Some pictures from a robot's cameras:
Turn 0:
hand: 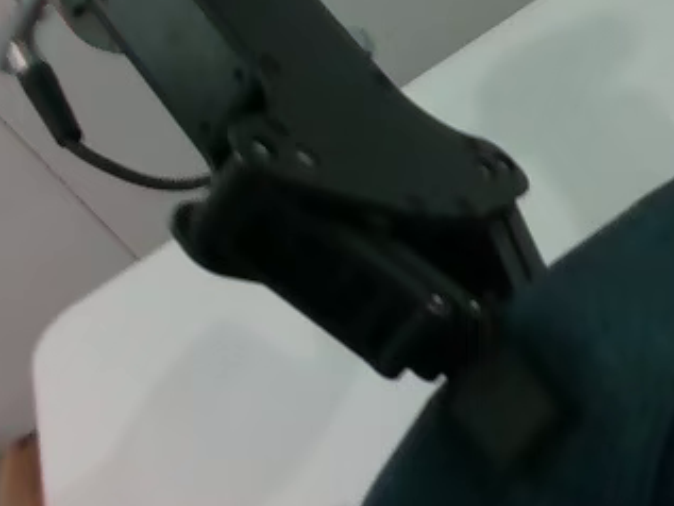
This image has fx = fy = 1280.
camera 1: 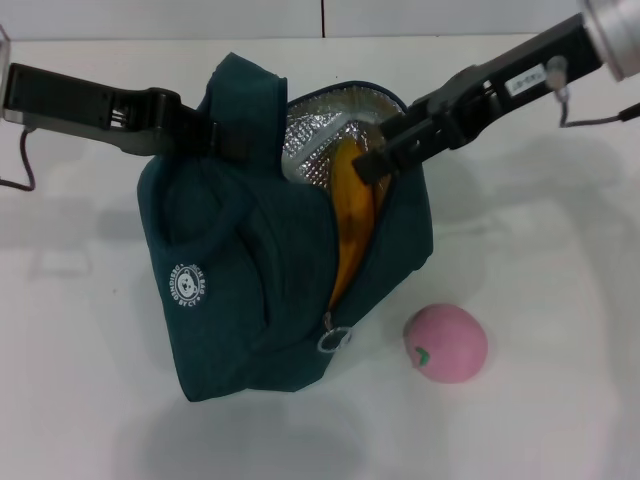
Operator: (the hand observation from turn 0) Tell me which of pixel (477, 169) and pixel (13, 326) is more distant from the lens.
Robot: pixel (13, 326)
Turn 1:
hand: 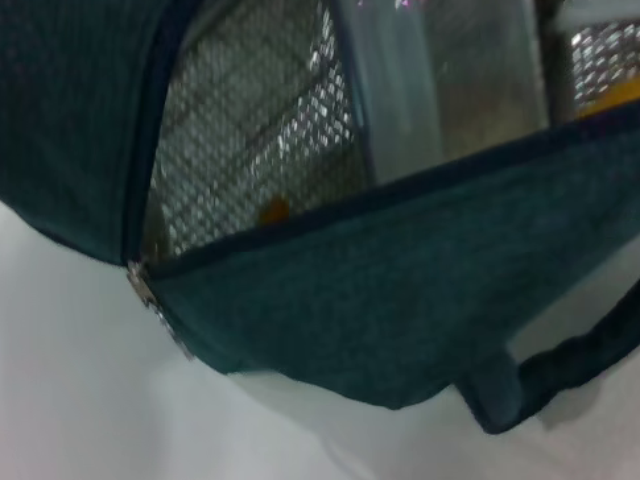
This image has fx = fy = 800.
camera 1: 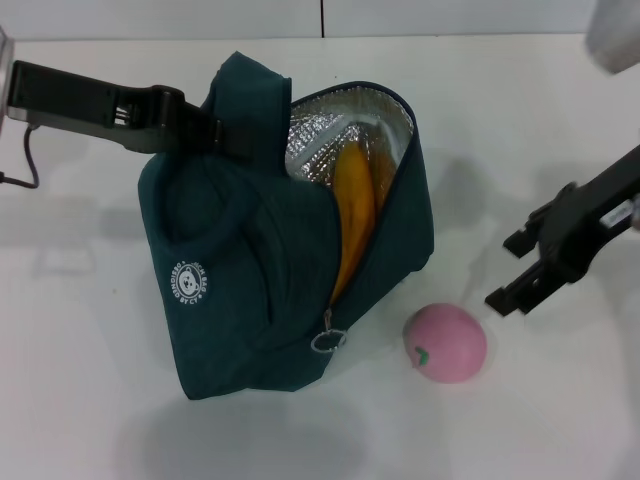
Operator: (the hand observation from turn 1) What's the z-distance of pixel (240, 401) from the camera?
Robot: 12.8 in
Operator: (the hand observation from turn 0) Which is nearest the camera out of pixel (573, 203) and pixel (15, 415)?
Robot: pixel (573, 203)
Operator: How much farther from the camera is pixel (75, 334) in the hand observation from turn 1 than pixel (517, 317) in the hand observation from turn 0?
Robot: 4.6 in
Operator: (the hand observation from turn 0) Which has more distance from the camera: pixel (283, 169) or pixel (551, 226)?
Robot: pixel (551, 226)
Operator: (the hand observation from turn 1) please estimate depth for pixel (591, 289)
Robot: 12.1 in
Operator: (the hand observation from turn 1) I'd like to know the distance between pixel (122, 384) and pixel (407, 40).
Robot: 7.4 in
